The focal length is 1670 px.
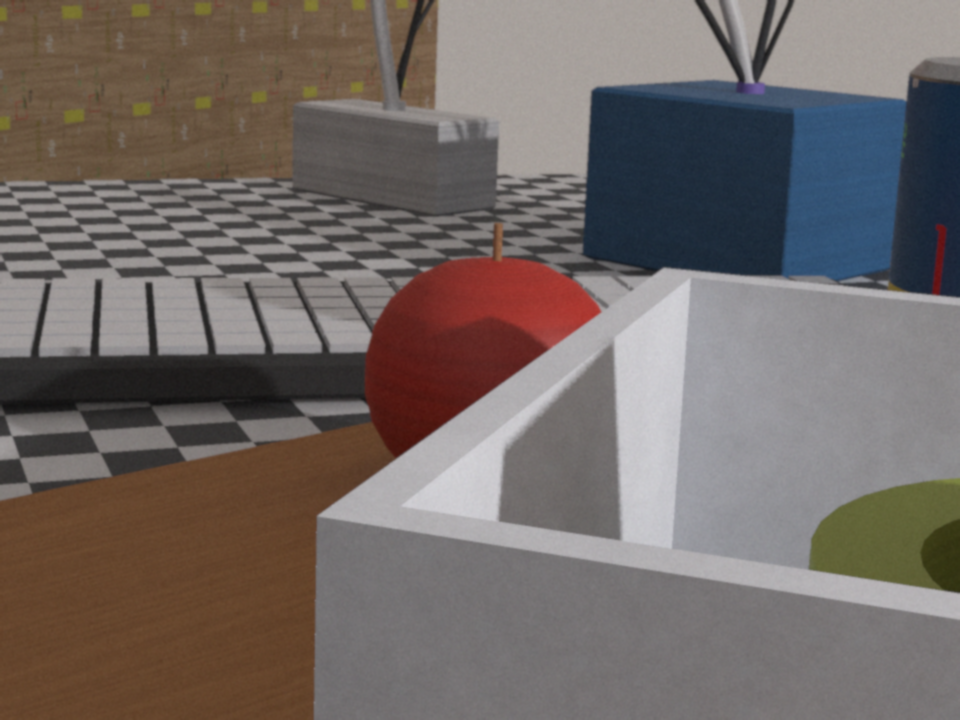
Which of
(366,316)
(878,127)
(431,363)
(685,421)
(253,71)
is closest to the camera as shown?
(685,421)

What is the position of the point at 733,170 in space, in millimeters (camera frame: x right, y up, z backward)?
(117, 87, -771)

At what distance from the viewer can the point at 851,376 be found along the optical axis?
392 mm

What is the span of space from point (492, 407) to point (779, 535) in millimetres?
146

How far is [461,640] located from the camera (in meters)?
0.223

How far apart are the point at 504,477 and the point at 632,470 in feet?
0.306

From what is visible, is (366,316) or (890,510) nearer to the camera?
(890,510)

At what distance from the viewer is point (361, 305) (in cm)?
62.6

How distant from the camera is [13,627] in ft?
1.214

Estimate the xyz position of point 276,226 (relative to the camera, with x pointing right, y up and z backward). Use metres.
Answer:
(-0.109, 0.072, -0.896)

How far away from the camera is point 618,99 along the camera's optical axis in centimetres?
81.0

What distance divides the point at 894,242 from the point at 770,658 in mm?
312

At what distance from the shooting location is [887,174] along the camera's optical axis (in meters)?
0.817

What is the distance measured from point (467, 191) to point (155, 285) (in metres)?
0.341

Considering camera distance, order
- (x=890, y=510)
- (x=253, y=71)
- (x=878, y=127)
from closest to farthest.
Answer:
(x=890, y=510) < (x=878, y=127) < (x=253, y=71)

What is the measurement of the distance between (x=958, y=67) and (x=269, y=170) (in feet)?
15.153

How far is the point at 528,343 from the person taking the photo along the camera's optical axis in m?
0.435

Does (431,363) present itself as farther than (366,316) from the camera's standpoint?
No

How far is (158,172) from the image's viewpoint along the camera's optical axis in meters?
4.560

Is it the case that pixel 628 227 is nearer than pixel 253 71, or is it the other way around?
pixel 628 227

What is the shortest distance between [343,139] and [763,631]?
801 mm

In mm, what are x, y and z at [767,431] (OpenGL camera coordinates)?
(69, -17, -401)

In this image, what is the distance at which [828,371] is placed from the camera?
393 millimetres
